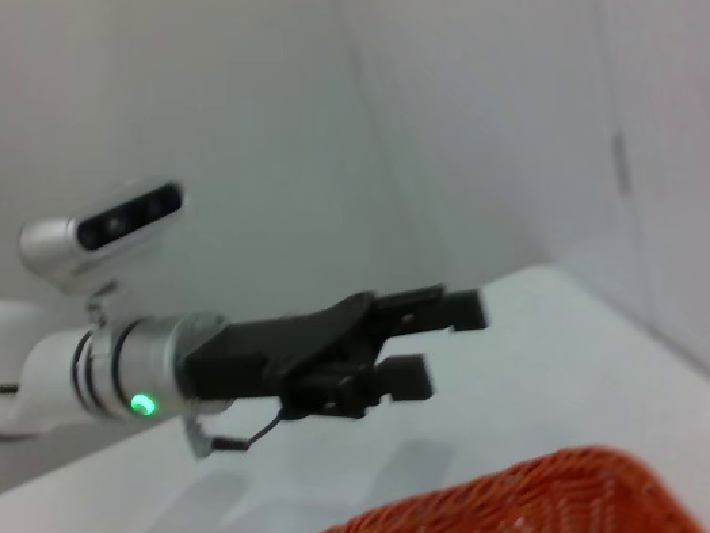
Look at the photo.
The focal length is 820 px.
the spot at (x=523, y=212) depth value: 0.82 meters
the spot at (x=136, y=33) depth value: 0.94 meters
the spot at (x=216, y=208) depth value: 1.04 meters
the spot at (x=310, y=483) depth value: 0.66 meters
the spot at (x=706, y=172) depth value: 0.54 meters
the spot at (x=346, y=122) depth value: 1.06 meters
